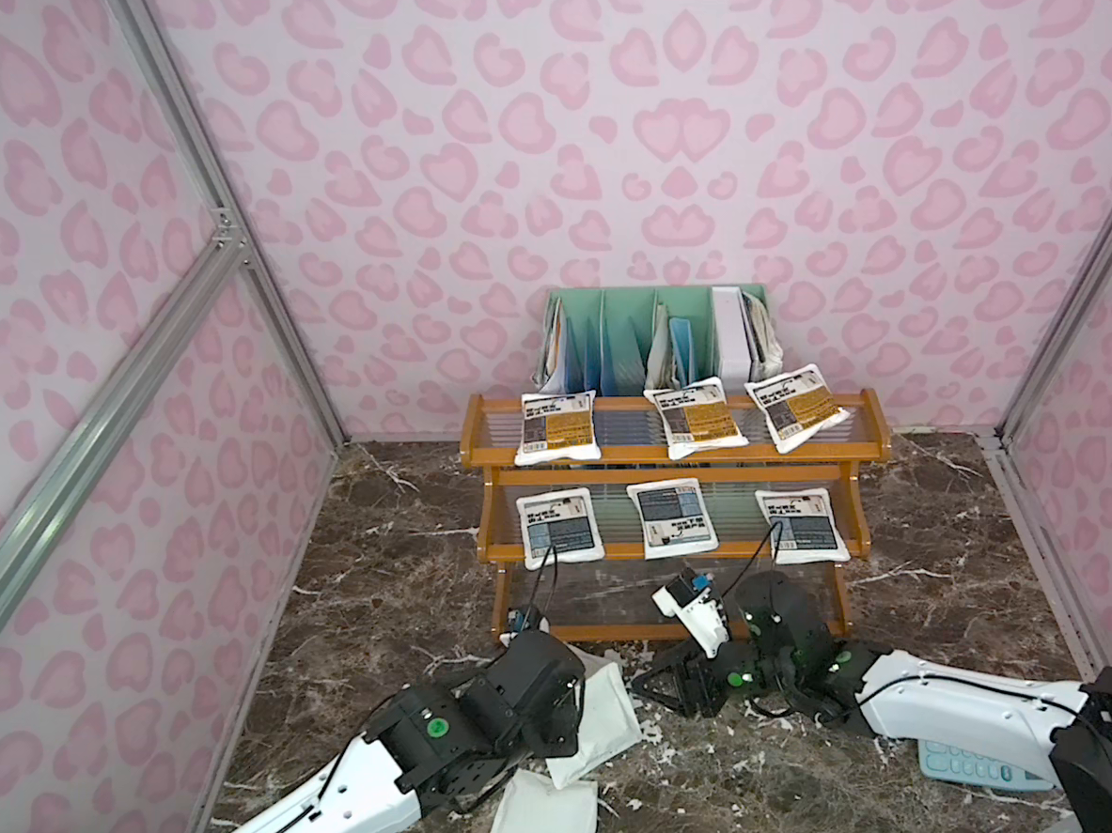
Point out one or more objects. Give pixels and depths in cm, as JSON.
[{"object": "white binder", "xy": [728, 309], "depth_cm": 103.8}, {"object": "green file organizer", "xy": [619, 339], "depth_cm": 110.6}]
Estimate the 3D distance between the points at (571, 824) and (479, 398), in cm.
51.8
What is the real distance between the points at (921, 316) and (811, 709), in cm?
71.3
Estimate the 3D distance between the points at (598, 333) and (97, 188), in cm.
61.6
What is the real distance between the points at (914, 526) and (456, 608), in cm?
71.7
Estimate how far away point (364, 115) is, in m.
0.88
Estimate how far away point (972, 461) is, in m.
1.20
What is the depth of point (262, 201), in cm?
94.7
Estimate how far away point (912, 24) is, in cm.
81.0
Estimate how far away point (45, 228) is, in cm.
68.3
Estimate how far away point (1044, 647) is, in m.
0.97
